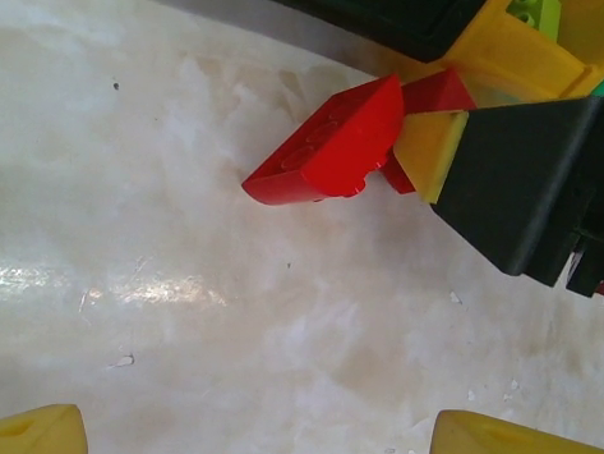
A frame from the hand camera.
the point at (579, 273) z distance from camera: 7.3 inches
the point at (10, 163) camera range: 5.1 inches
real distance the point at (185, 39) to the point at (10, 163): 2.9 inches
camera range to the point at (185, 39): 6.7 inches
